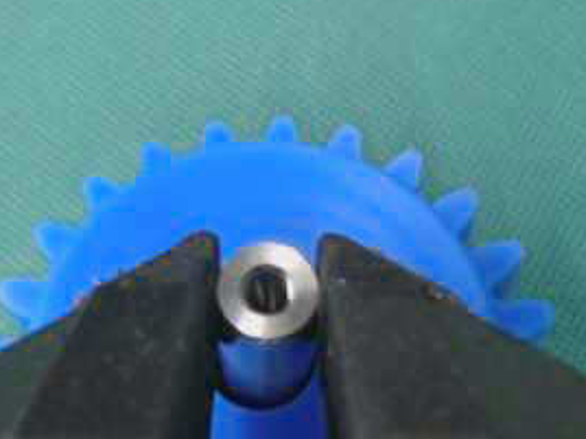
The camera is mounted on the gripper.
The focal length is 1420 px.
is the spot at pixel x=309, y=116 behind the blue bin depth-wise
Blue bin not visible
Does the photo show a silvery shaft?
Yep
